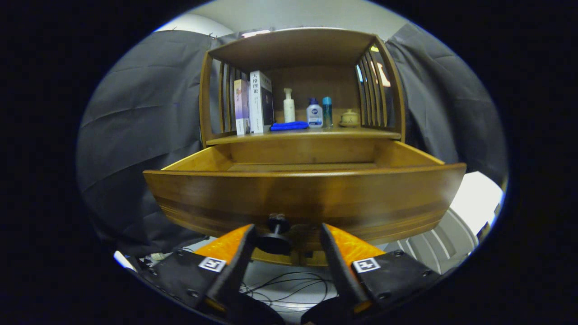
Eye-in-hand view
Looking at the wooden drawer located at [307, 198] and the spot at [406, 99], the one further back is the spot at [406, 99].
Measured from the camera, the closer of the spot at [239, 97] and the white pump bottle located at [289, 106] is the spot at [239, 97].
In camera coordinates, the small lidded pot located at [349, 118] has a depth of 20.2 inches.
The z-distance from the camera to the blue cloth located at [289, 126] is 19.8 inches.
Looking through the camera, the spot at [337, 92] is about 22.3 inches away.
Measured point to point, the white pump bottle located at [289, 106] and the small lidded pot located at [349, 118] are 9.5 inches apart.
